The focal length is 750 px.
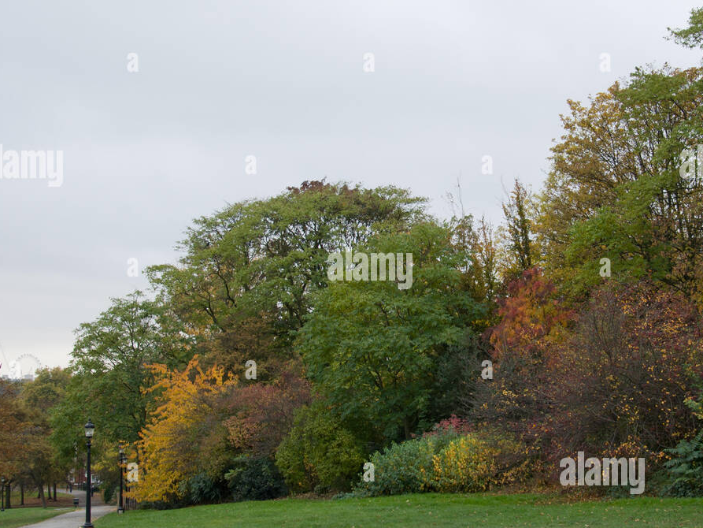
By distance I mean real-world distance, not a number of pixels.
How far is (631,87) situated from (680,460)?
1807 centimetres

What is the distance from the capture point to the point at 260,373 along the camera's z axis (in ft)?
138

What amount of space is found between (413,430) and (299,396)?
233 inches

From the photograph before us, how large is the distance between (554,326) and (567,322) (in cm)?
241

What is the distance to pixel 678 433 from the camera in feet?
62.9

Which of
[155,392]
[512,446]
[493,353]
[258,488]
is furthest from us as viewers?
[155,392]

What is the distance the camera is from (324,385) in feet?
102

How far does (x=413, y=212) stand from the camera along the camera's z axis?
49.6m

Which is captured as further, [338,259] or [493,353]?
[338,259]

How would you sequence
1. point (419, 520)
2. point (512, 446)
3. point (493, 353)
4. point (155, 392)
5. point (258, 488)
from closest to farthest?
1. point (419, 520)
2. point (512, 446)
3. point (493, 353)
4. point (258, 488)
5. point (155, 392)

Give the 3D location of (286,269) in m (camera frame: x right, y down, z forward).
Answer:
(-3.90, 0.38, 45.50)

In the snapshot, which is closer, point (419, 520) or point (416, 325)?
point (419, 520)

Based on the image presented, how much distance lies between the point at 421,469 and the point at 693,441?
9.43 m

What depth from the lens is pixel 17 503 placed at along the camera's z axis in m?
76.8

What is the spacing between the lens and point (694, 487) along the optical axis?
17943mm

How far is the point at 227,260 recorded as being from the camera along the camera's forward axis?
1994 inches

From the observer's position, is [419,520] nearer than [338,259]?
Yes

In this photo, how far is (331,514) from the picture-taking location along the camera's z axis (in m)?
21.9

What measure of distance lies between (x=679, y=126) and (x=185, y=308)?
3311 centimetres

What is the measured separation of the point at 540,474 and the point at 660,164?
14168mm

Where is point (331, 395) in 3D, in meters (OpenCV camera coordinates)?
(-0.82, 5.46, 30.96)

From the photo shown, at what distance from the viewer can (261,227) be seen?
48.6 m

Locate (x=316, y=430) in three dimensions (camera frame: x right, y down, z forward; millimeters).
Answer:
(-1425, 6838, 30478)
